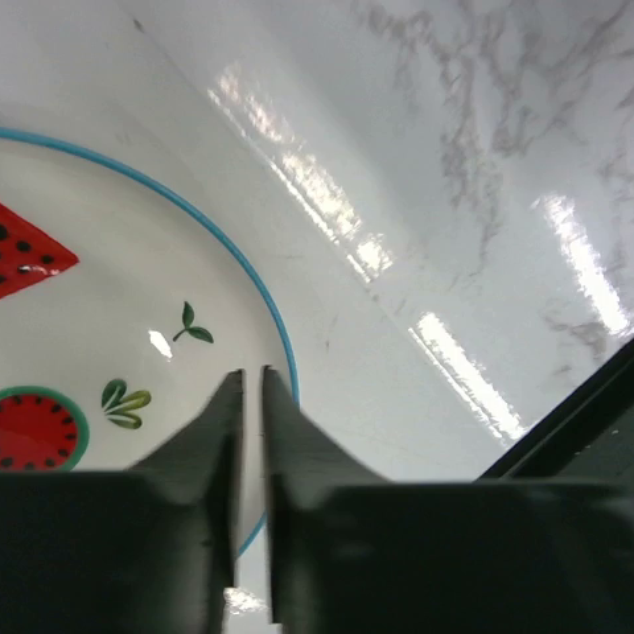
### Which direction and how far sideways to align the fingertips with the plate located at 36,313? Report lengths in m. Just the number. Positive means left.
+0.074

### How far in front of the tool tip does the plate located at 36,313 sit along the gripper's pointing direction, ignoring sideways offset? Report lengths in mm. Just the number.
34

